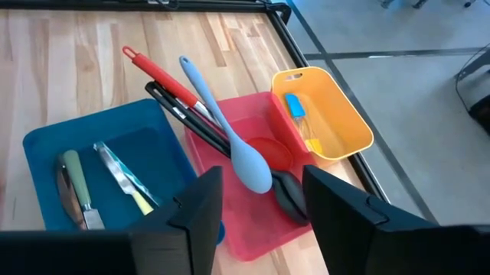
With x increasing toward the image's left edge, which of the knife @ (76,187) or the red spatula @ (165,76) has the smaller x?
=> The red spatula.
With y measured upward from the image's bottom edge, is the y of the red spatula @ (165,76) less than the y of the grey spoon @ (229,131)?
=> No.
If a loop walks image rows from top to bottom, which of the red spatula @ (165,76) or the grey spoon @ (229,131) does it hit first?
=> The red spatula.
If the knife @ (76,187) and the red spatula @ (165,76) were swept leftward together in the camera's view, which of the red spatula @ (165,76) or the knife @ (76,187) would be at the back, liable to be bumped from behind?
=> The red spatula.
